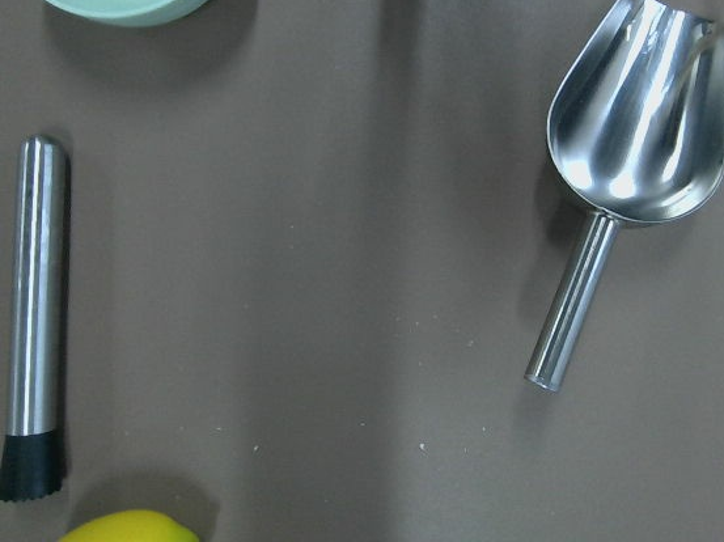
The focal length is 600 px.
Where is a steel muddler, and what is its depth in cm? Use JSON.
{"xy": [36, 308], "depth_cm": 35.1}
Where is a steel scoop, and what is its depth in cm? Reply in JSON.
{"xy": [627, 149], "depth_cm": 33.7}
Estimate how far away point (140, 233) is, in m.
0.37
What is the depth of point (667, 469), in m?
0.35
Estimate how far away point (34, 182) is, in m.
0.35
